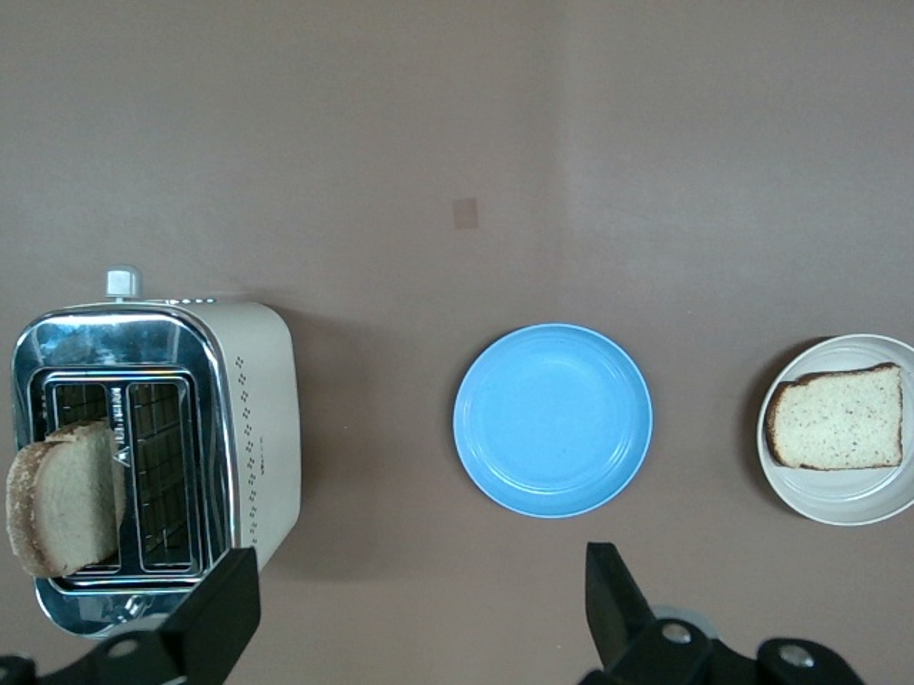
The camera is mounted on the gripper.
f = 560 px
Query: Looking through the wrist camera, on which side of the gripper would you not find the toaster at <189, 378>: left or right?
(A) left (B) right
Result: (B) right
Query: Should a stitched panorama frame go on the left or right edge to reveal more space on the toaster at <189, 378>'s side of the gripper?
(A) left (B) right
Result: (A) left
